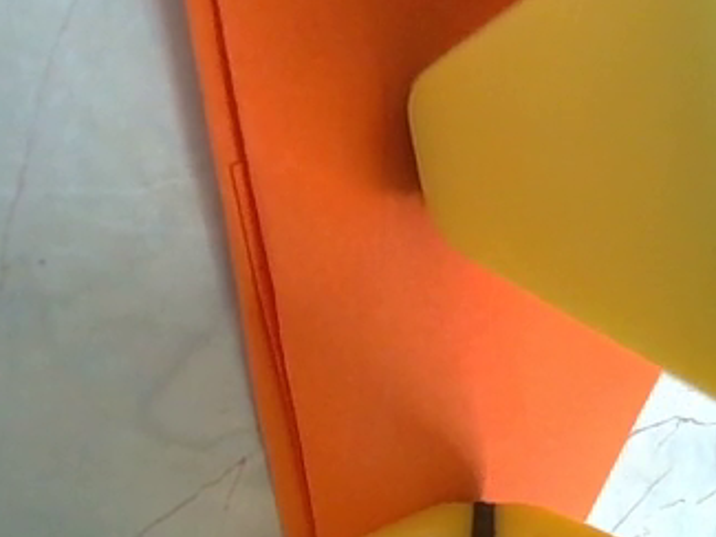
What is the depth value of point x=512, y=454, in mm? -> It's roughly 96 mm from the lens.
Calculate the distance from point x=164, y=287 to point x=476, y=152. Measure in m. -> ~0.026 m
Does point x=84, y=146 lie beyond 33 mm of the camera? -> Yes.
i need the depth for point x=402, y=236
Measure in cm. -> Looks like 8.1 cm.
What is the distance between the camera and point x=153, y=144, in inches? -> 2.6 in from the camera.
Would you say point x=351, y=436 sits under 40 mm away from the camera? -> No.
